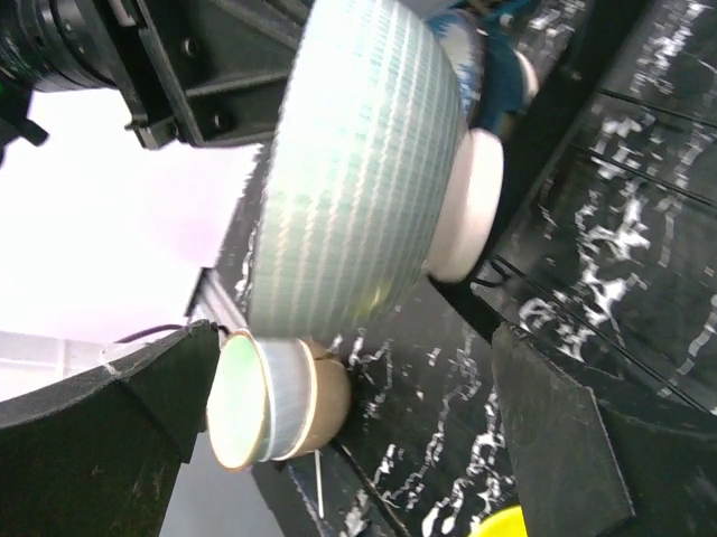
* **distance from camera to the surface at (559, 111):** 300 mm
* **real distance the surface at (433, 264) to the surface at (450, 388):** 268 mm
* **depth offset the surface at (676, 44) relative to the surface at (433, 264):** 161 mm
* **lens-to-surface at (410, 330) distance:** 429 mm
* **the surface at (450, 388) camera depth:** 382 mm
